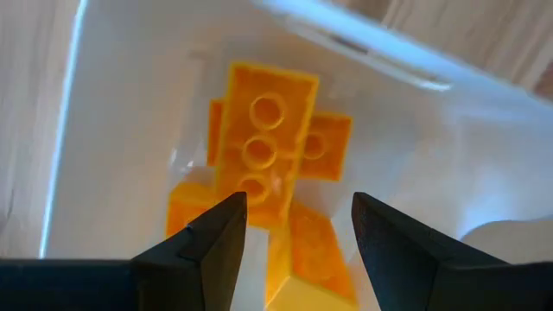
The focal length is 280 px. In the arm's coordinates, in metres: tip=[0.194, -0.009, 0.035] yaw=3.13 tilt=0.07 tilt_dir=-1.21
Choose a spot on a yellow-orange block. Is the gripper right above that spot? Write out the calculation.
Yellow-orange block: at (193, 199)
Going straight down, the gripper lands at: (300, 176)
Error right in the picture ≈ -0.055 m
Error up in the picture ≈ -0.013 m
Picture right, in the arm's axes = (cos(yaw), sin(yaw)) = (cos(3.13), sin(3.13)) = (-1.000, 0.012)
Picture up, in the arm's axes = (-sin(yaw), cos(yaw)) = (-0.012, -1.000)
Move = error right · picture right + error up · picture up = -0.055 · (-1.000, 0.012) + (-0.013) · (-0.012, -1.000) = (0.055, 0.012) m
Goal = tip + move = (0.194, -0.009) + (0.055, 0.012) = (0.249, 0.003) m
Distance to move = √(0.055² + 0.012²) = 0.056 m
Lined up (within 0.02 m)? 0.056 ≥ 0.02, so no
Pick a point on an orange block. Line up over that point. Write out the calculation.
Orange block: at (321, 167)
Going straight down, the gripper lands at: (300, 176)
Error right in the picture ≈ 0.011 m
Error up in the picture ≈ 0.005 m
Picture right, in the arm's axes = (cos(yaw), sin(yaw)) = (cos(3.13), sin(3.13)) = (-1.000, 0.012)
Picture up, in the arm's axes = (-sin(yaw), cos(yaw)) = (-0.012, -1.000)
Move = error right · picture right + error up · picture up = 0.011 · (-1.000, 0.012) + 0.005 · (-0.012, -1.000) = (-0.011, -0.005) m
Goal = tip + move = (0.194, -0.009) + (-0.011, -0.005) = (0.183, -0.014) m
Distance to move = √((-0.011)² + (-0.005)²) = 0.012 m
Lined up already (within 0.02 m)? 0.012 < 0.02, so yes
